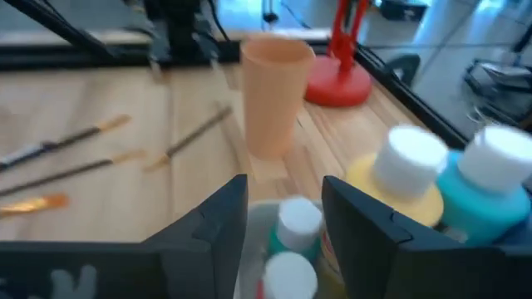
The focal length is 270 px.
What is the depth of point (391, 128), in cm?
41.3
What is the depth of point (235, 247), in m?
0.084
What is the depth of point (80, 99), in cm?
40.8
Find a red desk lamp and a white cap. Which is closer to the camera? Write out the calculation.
Red desk lamp: pixel (338, 88), depth ≈ 44.1 cm
White cap: pixel (495, 160), depth ≈ 12.4 cm
Compare the depths: 12.4 < 44.1
Answer: white cap
